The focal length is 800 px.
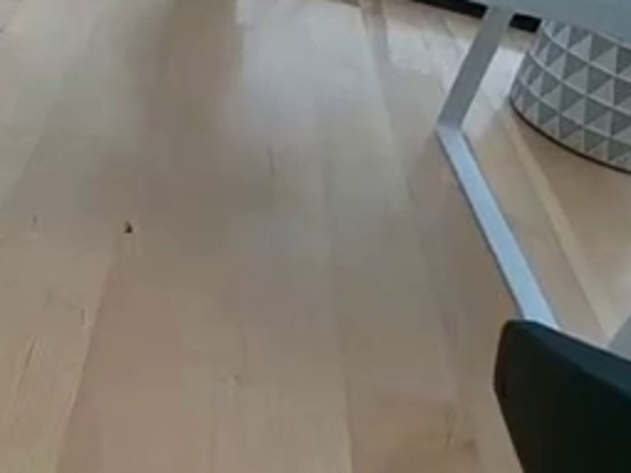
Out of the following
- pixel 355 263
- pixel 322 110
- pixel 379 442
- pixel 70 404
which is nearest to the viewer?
pixel 70 404

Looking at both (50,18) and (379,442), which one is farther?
(50,18)

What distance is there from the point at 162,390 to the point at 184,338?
28 mm

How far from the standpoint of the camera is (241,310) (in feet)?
1.03

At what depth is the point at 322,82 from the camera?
50.8 centimetres

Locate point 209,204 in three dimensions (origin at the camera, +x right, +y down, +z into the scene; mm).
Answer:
(-50, -15, 366)

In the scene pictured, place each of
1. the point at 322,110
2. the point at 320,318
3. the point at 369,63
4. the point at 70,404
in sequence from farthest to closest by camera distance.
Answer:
1. the point at 369,63
2. the point at 322,110
3. the point at 320,318
4. the point at 70,404

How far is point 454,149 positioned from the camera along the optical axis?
0.49m

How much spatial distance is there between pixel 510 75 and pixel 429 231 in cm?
25.8

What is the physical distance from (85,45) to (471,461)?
30.9 cm

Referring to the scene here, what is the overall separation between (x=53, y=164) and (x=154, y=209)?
5.2 cm

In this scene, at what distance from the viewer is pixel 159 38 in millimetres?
489

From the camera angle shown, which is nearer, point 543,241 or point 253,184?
point 253,184

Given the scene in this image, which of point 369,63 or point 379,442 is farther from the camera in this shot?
point 369,63

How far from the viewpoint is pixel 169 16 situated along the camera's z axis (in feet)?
1.71

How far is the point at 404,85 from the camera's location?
0.54 metres

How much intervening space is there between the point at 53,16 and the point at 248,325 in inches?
10.60

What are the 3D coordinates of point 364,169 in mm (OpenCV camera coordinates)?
(24, -36, 439)

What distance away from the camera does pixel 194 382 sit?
27.7cm

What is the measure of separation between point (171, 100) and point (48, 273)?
165mm

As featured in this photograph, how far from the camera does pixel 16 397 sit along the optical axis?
9.60 inches

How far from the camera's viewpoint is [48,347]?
0.27m

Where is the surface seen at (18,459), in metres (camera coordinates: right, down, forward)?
(-0.088, 0.066, 0.227)
